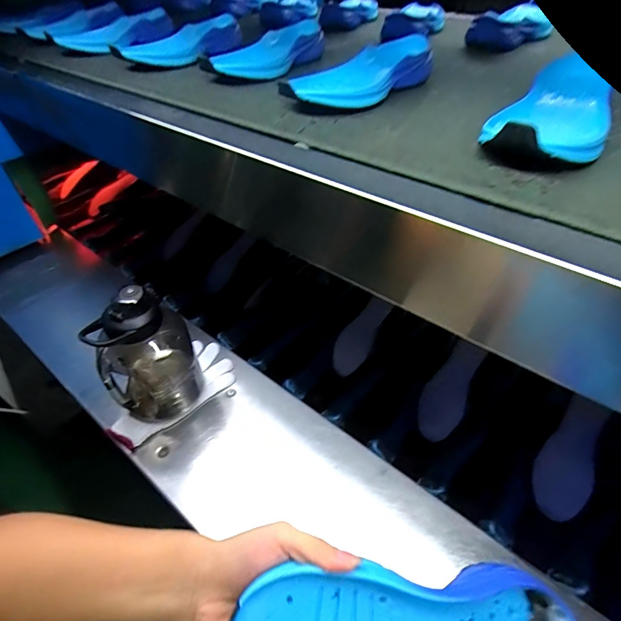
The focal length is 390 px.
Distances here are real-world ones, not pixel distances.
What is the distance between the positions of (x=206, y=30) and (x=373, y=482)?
0.80 m

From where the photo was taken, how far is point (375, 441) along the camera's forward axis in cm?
63.9

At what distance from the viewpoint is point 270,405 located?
0.65 m

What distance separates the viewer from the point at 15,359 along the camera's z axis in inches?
44.19

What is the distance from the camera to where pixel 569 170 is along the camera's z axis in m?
0.33

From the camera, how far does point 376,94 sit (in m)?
0.46

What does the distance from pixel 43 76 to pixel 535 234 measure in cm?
68.8

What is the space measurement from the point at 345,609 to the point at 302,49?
2.356ft

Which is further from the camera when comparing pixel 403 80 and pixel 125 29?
pixel 125 29

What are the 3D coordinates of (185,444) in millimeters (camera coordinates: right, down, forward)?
(-197, 211, 607)

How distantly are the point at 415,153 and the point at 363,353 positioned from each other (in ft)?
1.46

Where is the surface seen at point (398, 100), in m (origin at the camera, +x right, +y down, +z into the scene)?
(0.110, -0.261, 0.482)

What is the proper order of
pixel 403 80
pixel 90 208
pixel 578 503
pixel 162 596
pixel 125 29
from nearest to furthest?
pixel 162 596 < pixel 403 80 < pixel 578 503 < pixel 125 29 < pixel 90 208

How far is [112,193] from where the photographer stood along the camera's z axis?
1250mm

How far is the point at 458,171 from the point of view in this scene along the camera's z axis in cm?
33.7

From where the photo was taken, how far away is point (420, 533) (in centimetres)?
50.1

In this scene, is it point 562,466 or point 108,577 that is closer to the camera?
point 108,577

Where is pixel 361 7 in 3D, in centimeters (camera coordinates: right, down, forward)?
(11.5, -68.0, 86.8)

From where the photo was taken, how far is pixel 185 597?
0.25 metres

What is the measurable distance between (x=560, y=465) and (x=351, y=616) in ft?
1.58

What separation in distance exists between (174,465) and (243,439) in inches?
4.31

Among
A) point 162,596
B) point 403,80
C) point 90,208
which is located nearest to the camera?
point 162,596

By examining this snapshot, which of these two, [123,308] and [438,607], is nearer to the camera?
[438,607]
